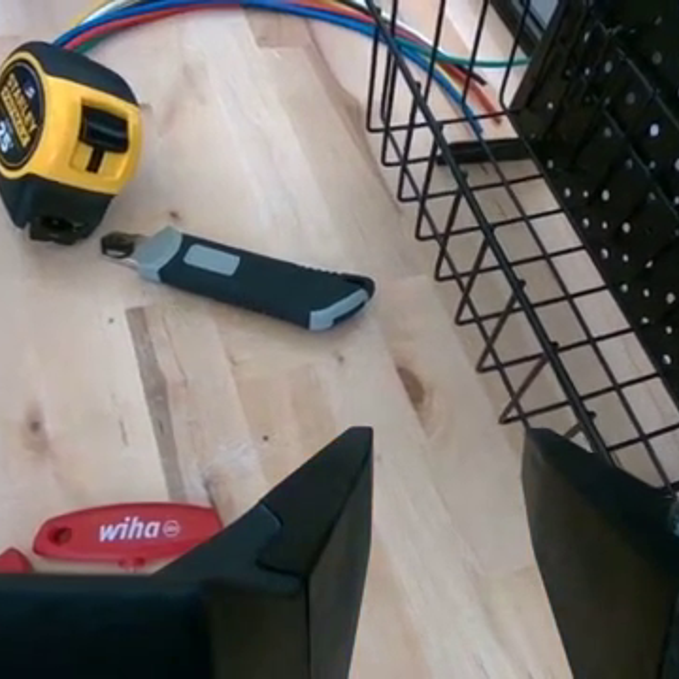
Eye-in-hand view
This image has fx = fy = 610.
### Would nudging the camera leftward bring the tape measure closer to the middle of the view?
Yes.

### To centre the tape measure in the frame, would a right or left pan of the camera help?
Left.

